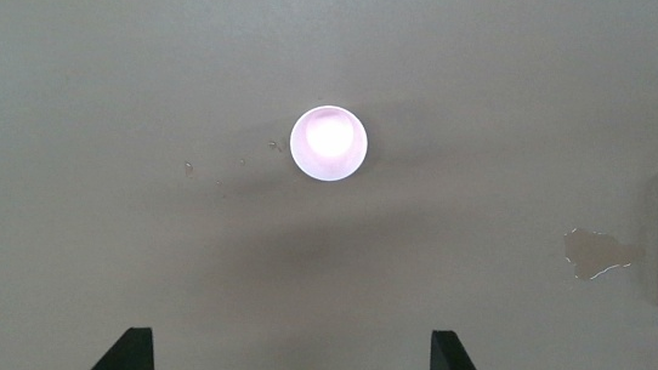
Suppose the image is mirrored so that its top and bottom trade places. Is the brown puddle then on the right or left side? Right
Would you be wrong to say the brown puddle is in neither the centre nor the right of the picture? Yes
